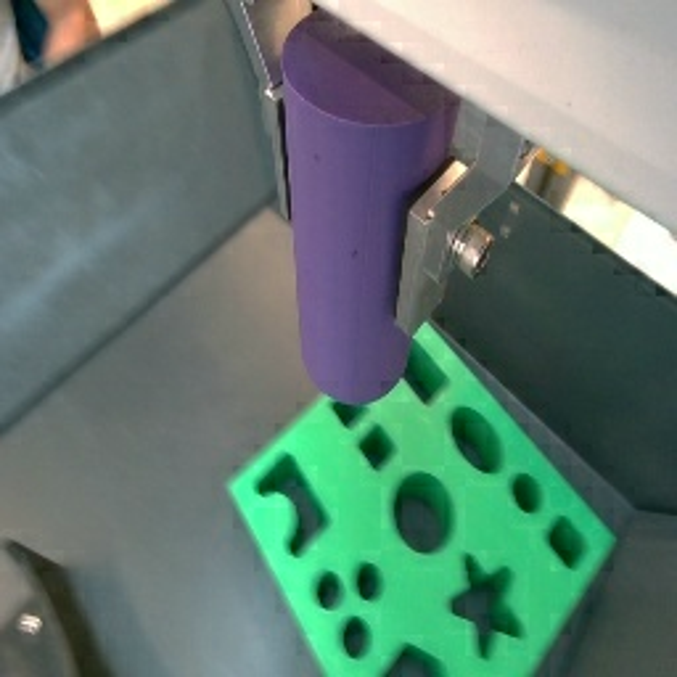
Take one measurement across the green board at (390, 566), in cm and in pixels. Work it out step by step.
Physical size: about 23.0 cm
Edges: (308, 638), (532, 444)
Size in the image = sqrt((532 - 308)^2 + (638 - 444)^2) = 296 px
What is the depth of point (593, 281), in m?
0.34
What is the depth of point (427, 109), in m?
0.10
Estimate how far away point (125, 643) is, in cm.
35.1
